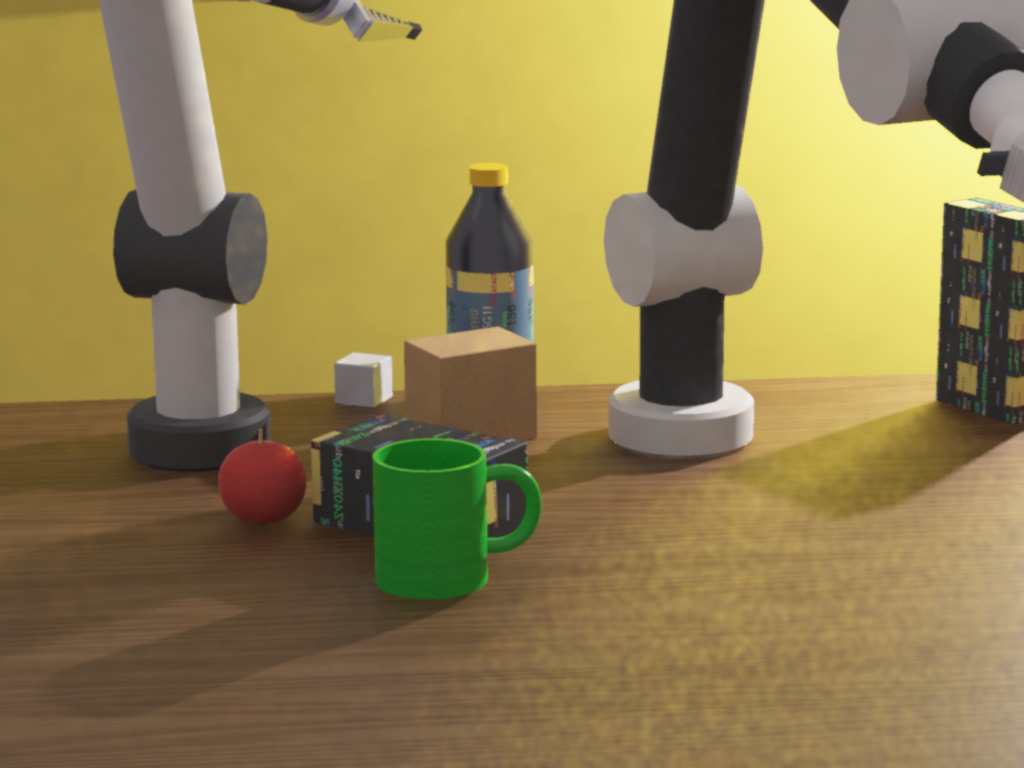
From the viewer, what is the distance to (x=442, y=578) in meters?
1.622

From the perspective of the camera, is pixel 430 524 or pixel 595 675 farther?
pixel 430 524

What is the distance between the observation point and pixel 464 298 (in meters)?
1.998

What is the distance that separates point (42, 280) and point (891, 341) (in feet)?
2.671

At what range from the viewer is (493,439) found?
1752 millimetres

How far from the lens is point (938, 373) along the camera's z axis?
2.043 meters

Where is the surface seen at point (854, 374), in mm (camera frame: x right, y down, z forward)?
(333, -9, 2496)

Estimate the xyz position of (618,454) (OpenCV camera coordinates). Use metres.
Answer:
(0.080, 0.053, 1.918)

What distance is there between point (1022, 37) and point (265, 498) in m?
0.587

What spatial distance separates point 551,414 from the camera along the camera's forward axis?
6.632ft

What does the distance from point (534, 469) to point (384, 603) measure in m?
0.293

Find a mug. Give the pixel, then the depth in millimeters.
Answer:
(439, 517), 1611 millimeters

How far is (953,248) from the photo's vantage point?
6.583ft

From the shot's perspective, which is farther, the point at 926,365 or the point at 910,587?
the point at 926,365

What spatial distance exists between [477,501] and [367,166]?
82.9cm

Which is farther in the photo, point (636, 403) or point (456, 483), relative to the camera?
point (636, 403)

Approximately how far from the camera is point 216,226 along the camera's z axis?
184.3 cm

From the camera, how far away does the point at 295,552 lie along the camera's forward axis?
1.712 m
